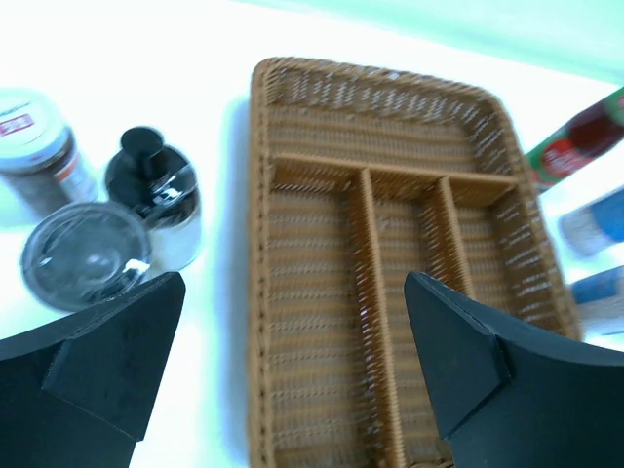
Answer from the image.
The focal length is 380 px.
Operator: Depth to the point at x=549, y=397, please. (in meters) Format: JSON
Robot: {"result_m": 0.061}
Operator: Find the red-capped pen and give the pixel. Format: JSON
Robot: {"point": null}
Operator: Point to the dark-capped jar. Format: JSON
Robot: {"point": [151, 190]}
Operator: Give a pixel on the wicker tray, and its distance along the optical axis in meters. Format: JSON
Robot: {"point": [256, 292], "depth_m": 0.283}
